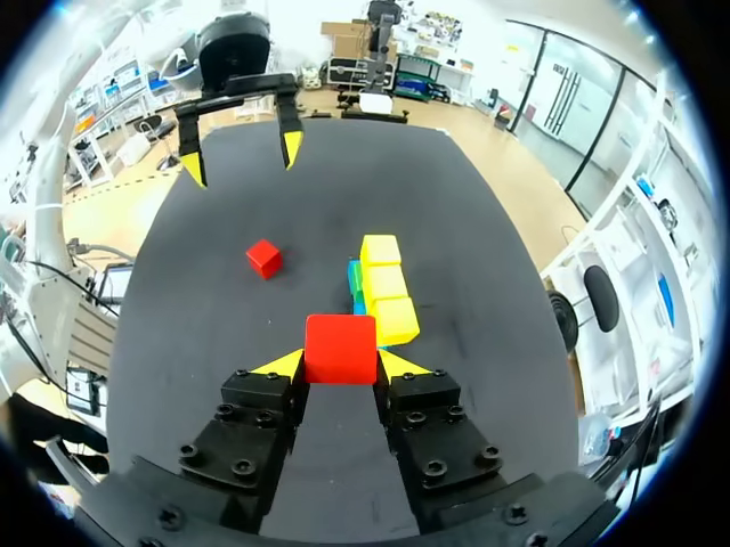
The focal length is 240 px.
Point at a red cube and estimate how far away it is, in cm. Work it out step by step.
Location: (265, 256)
Opposite edges: (254, 268), (275, 247)
Apparent span = √((275 − 254)² + (268 − 247)²) = 30 px
Actual span ≈ 3.5 cm
Depth = focal length × actual span ÷ apparent span = 240 × 3.5 ÷ 30 = 28.0 cm
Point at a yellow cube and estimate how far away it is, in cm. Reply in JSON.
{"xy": [396, 324], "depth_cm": 17.4}
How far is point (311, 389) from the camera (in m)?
0.220
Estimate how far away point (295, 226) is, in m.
0.336
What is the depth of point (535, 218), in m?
1.701
